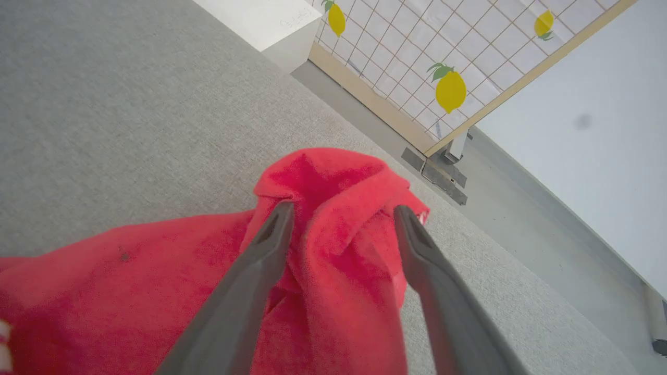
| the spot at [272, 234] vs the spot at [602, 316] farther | The spot at [602, 316] |
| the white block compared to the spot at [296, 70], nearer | The white block |
